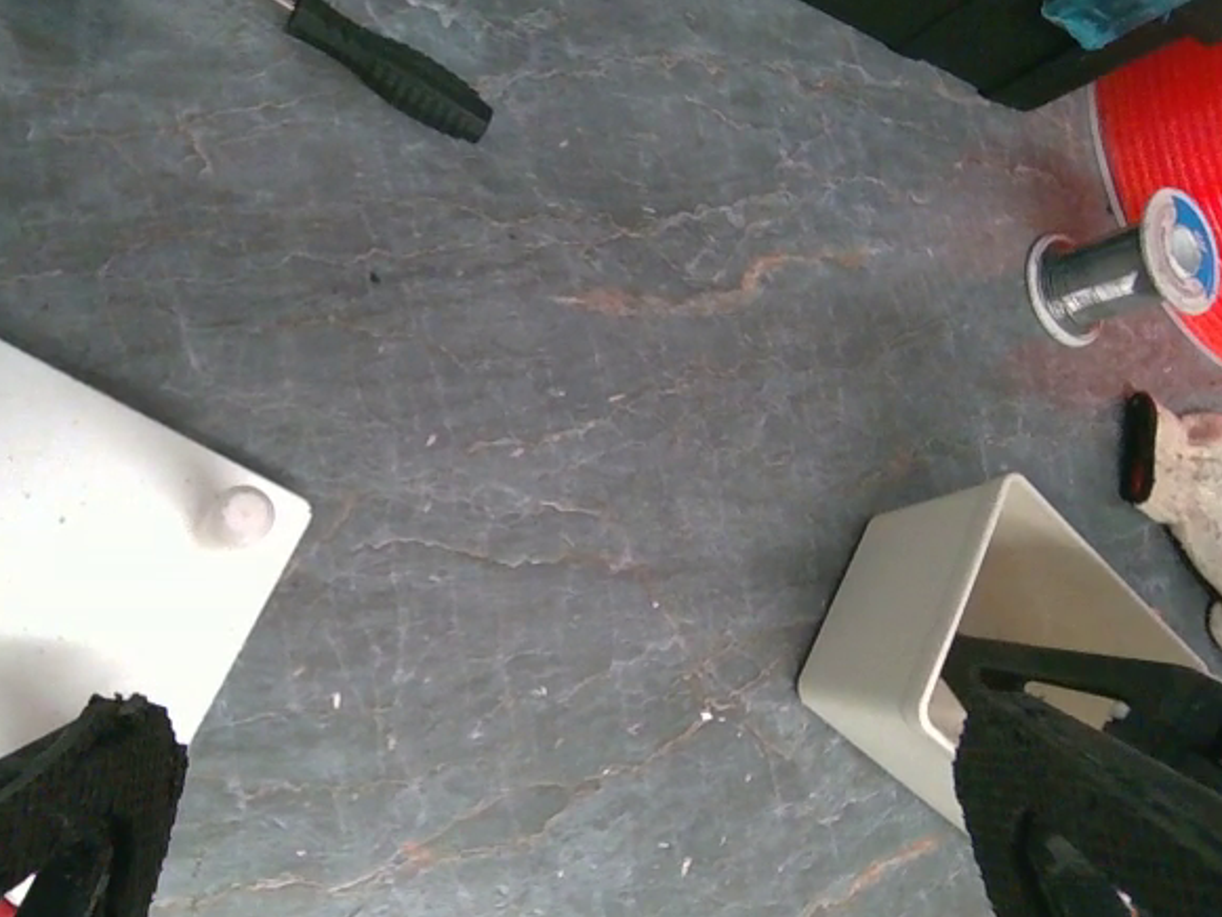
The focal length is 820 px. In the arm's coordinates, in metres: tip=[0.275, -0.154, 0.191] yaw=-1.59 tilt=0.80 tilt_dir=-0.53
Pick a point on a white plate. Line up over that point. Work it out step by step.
White plate: at (13, 522)
Where the gripper would land: (318, 715)
Error right in the picture ≈ -0.086 m
Error up in the picture ≈ 0.052 m
Picture right, in the arm's axes = (cos(yaw), sin(yaw)) = (cos(-1.59), sin(-1.59)) = (-0.019, -1.000)
Picture up, in the arm's axes = (-sin(yaw), cos(yaw)) = (1.000, -0.019)
Move = error right · picture right + error up · picture up = -0.086 · (-0.019, -1.000) + 0.052 · (1.000, -0.019) = (0.054, 0.085) m
New position = tip + move = (0.275, -0.154) + (0.054, 0.085) = (0.329, -0.069) m
Distance to move = √(0.054² + 0.085²) = 0.101 m
Lined up before the move (within 0.02 m)? 0.101 ≥ 0.02, so no
